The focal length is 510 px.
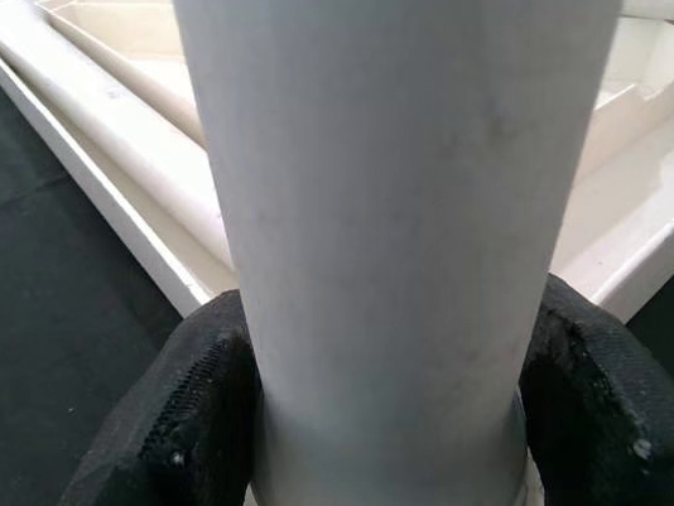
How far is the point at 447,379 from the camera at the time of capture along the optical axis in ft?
0.183

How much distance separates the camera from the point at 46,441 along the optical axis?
164 millimetres

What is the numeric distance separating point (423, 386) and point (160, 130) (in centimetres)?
18.8

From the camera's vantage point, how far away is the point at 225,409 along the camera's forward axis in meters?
0.066

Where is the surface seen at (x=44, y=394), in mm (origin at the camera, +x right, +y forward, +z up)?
(-100, 175, -48)

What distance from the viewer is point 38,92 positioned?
270 millimetres

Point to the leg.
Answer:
(391, 197)

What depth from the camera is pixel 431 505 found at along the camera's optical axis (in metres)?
0.066

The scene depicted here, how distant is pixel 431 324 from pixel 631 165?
0.214m

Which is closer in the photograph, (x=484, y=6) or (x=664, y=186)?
(x=484, y=6)

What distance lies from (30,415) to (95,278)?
61 millimetres

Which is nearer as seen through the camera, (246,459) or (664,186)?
(246,459)

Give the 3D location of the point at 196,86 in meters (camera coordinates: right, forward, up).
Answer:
(-0.015, 0.053, 0.017)

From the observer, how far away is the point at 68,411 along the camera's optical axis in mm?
170

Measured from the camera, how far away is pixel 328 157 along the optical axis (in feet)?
0.153

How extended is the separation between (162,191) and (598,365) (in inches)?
6.69

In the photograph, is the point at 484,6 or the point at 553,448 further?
the point at 553,448

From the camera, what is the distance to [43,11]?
32.1cm
